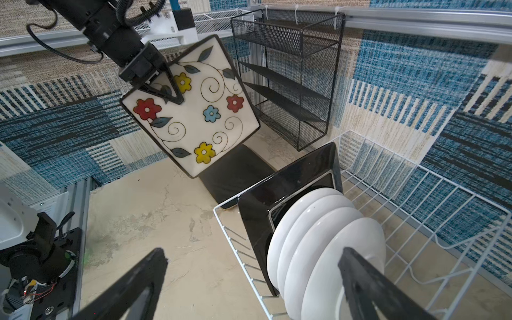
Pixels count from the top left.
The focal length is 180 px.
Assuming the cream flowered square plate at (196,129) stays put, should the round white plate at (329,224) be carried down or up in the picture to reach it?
Up
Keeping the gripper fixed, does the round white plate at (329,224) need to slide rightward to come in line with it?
No
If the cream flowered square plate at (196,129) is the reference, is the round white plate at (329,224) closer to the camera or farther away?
Closer
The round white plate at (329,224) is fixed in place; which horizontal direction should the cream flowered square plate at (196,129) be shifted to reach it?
Right
